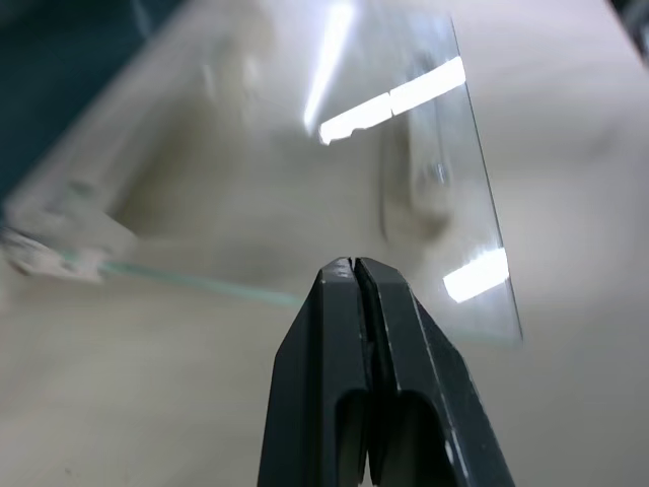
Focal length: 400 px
> Between the surface at (394, 227) and the surface at (406, 327), what's closest to the camera?
surface at (406, 327)
> Work out how far the surface at (372, 345) is from the camera's viewpoint. (Unit: m) Digits only.
0.066
> Give me the depth of the surface at (372, 339). (Unit: m) Digits only.
0.066
> Quick one: depth of the surface at (253, 111)? (Unit: m) Digits only.
0.248
> How far apart are the surface at (406, 327) and the surface at (253, 111) in real space, point to point? (Unit: m) Digits only.
0.214
> What's the camera depth reading for the surface at (405, 148)? (Unit: m) Digits only.
0.240
> How far from the camera would you say the surface at (406, 248) is? (Unit: m) Digits only.
0.197
> Between the surface at (372, 339) and the surface at (394, 227), what's the distance? (Unit: m) Digits only.
0.142
